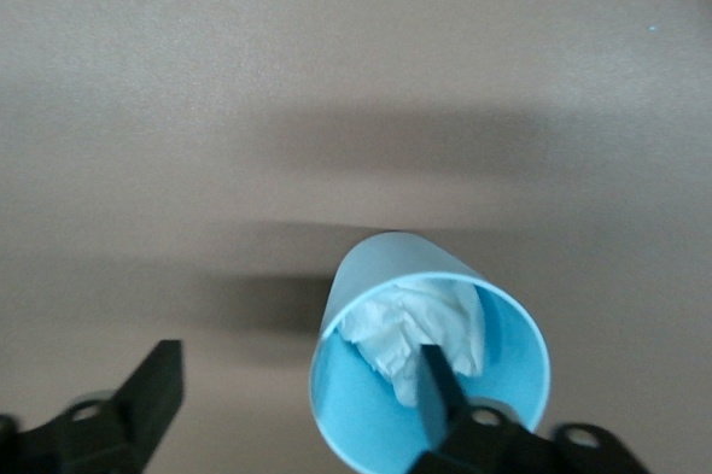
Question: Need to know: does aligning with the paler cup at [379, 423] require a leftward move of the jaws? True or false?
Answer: false

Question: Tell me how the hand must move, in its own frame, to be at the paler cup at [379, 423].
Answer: 2.9 cm right, 2.4 cm down, 1.0 cm forward

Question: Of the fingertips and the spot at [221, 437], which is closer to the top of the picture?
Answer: the fingertips

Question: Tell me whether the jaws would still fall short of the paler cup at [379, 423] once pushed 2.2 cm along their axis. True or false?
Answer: false

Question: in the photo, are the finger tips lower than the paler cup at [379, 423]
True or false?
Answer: false

